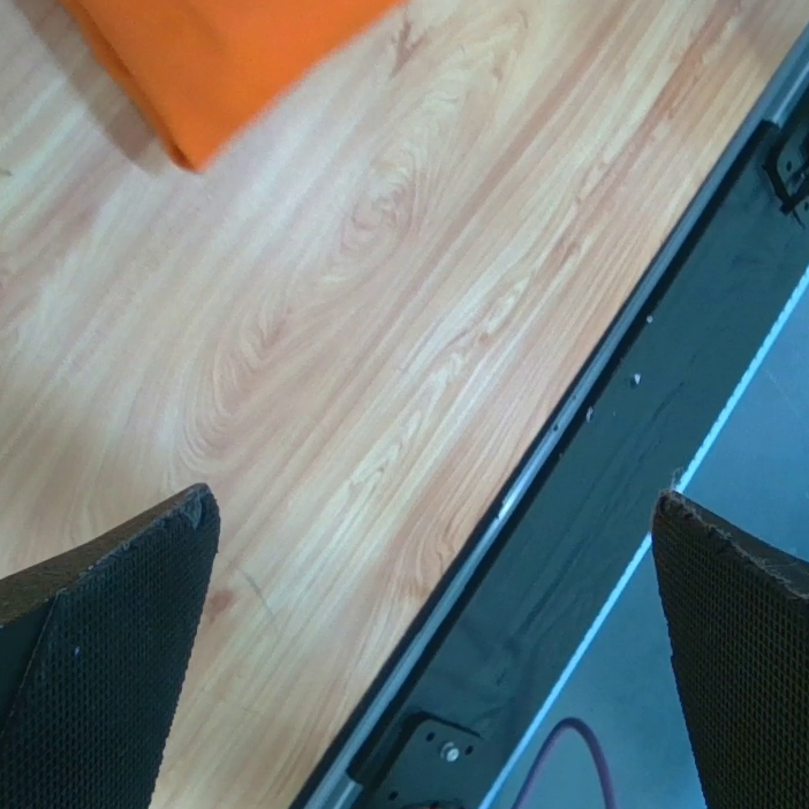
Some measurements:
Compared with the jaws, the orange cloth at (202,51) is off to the left.
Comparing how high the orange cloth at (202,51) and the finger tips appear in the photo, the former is higher.
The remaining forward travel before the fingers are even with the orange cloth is 19.3 cm.
